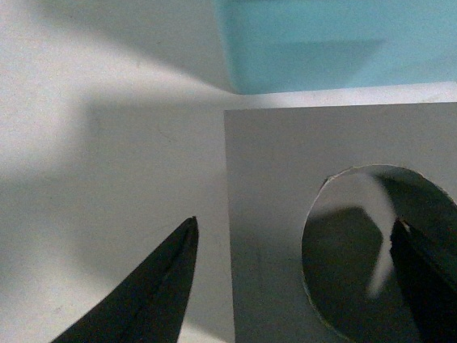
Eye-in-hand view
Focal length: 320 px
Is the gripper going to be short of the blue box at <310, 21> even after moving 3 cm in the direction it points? Yes
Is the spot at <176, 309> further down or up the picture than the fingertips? Down
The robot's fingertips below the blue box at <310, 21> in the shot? Yes
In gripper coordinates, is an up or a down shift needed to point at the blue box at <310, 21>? Up
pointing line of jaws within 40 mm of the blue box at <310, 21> No
